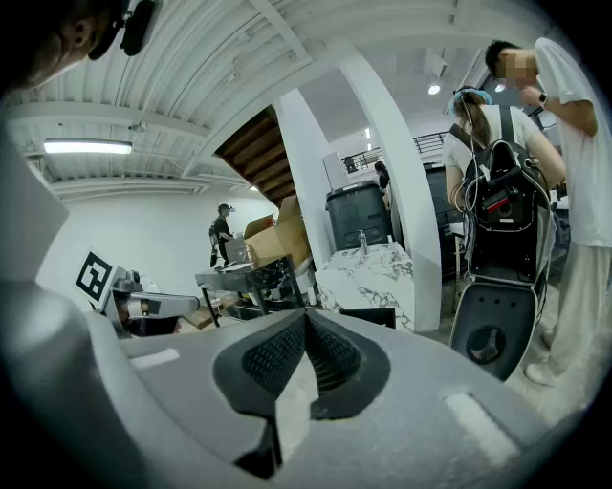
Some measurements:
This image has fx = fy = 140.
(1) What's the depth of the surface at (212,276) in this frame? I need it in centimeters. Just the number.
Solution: 112.3
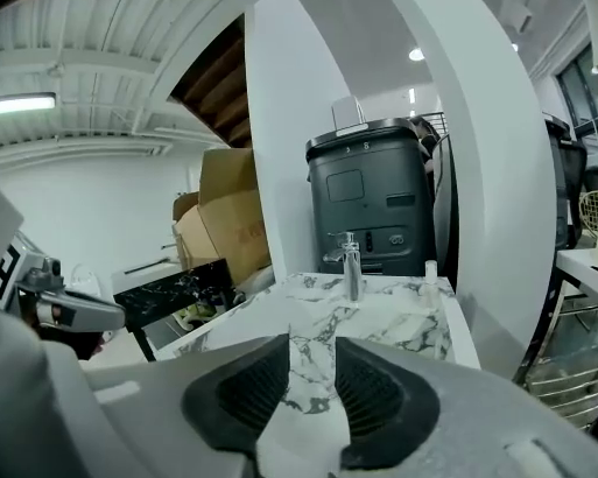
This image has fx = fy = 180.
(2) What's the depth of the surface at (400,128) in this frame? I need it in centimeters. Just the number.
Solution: 55.8
